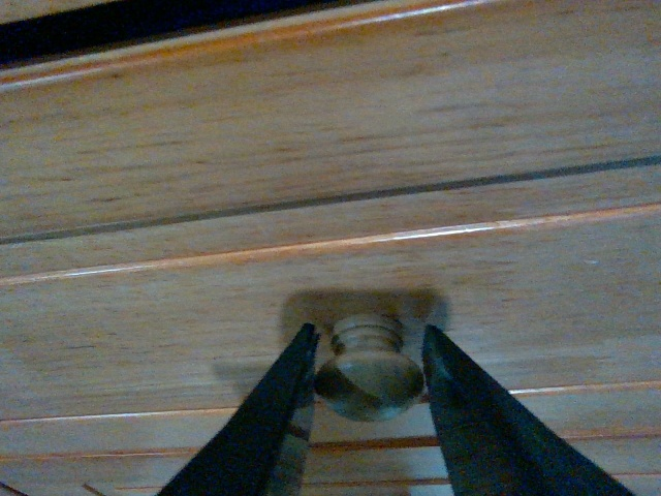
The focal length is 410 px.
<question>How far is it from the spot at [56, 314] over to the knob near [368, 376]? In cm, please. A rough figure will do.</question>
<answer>8 centimetres</answer>
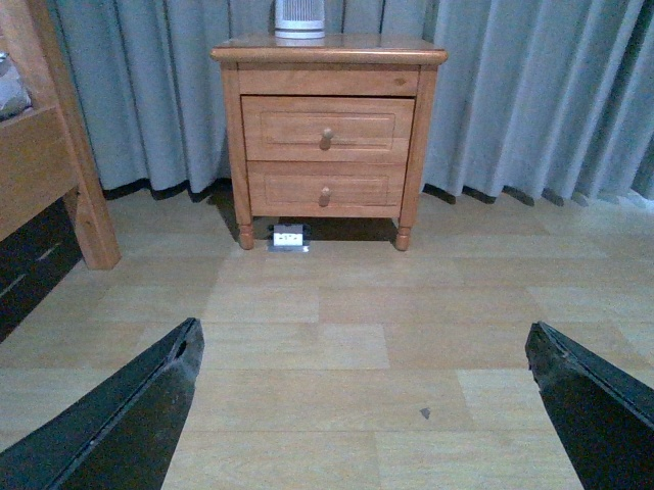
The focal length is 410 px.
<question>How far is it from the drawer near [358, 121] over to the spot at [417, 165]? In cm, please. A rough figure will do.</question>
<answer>17 centimetres</answer>
